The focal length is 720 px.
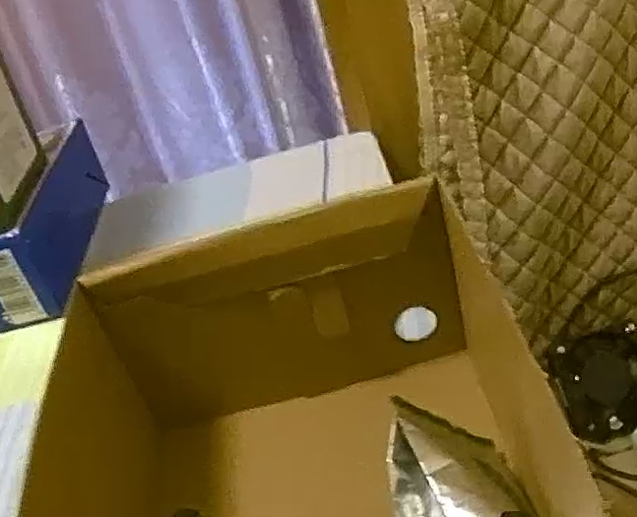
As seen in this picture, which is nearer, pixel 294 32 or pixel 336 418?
pixel 336 418

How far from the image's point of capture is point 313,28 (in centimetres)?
148.1

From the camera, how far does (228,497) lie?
0.412 metres

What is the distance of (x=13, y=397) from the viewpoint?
544mm

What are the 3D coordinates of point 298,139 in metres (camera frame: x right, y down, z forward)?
(-0.043, -0.259, 1.590)

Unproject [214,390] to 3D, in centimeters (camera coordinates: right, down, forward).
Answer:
(-6.5, 8.2, 45.3)

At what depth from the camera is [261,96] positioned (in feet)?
5.124

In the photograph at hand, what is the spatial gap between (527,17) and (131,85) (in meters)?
1.119

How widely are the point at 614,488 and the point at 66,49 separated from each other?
1.375 meters

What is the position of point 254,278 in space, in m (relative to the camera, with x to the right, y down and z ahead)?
(-0.035, 0.011, 0.409)

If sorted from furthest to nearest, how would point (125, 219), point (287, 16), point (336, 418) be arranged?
1. point (287, 16)
2. point (125, 219)
3. point (336, 418)

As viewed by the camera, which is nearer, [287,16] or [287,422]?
[287,422]

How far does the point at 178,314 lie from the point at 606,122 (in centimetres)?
46.5

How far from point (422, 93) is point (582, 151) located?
16.3 centimetres

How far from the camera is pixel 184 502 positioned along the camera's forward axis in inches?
16.30

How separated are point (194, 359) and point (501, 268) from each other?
39.3 cm

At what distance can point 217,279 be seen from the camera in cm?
40.7

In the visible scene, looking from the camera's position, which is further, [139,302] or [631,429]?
[631,429]

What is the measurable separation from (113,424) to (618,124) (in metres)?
0.540

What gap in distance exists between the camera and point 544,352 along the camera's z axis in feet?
2.577

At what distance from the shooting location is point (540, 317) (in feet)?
2.511

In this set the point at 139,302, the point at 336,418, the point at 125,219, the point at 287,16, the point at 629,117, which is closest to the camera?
the point at 139,302

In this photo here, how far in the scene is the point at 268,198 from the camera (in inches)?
26.93
